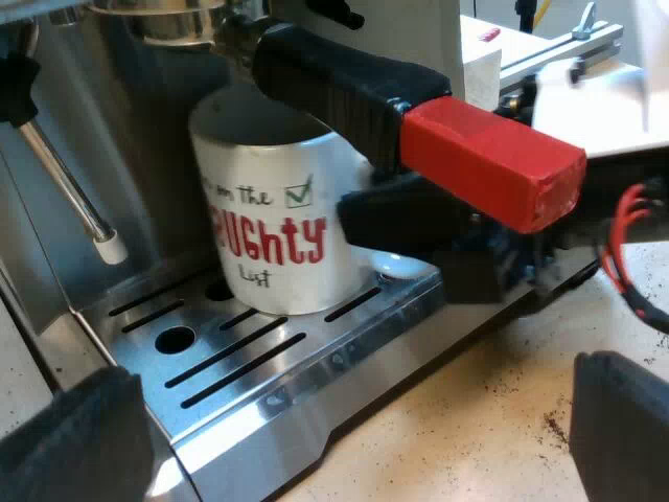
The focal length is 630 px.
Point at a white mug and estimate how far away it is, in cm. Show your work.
Pixel: (274, 225)
Endpoints: (209, 213), (367, 176)
Apparent size = √((367 - 209)² + (213 - 176)²) = 162 px
Actual size ≈ 7.3 cm
Distance = focal length · actual size / apparent size = 630 · 7.3 / 162 = 28.4 cm
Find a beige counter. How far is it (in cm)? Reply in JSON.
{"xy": [491, 418], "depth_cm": 32.5}
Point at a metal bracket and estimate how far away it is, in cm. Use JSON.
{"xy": [564, 47], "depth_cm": 64.0}
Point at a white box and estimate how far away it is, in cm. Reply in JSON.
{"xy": [481, 63], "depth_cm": 50.1}
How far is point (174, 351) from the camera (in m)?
0.299
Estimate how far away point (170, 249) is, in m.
0.341
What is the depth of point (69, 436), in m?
0.093
